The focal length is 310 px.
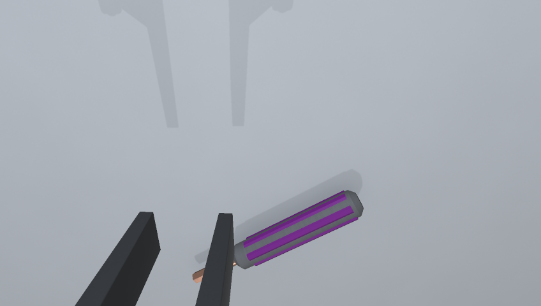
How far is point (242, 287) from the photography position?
203 millimetres

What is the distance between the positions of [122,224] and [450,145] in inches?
7.27

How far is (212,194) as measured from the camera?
16.8 centimetres

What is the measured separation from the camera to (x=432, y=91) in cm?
14.4

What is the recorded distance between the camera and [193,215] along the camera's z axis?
6.87 inches

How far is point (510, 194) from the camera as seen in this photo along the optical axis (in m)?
0.173

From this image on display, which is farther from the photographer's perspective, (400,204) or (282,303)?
(282,303)

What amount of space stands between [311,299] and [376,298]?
0.045m

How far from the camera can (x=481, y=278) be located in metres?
0.205

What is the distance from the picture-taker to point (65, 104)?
0.142 metres

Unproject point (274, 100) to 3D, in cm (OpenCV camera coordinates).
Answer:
(0.2, -2.5, 14.4)

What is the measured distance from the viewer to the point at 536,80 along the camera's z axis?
0.142m

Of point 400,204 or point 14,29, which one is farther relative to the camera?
point 400,204

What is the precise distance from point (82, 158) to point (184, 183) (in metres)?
0.052

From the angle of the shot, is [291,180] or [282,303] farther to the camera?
[282,303]

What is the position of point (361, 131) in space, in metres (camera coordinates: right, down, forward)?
(0.045, -0.011, 0.153)
